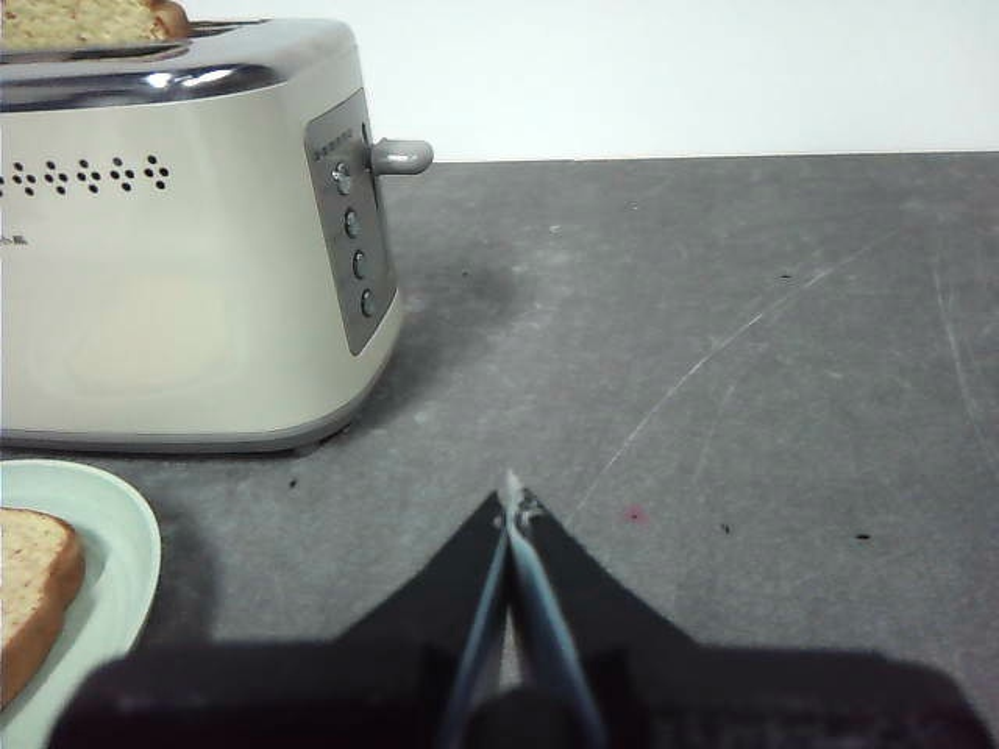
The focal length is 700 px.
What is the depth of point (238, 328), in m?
0.30
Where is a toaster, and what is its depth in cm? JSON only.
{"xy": [174, 234], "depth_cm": 27.8}
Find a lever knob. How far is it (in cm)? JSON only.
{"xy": [398, 153], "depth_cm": 34.4}
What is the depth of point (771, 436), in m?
0.34
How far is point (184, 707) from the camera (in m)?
0.05
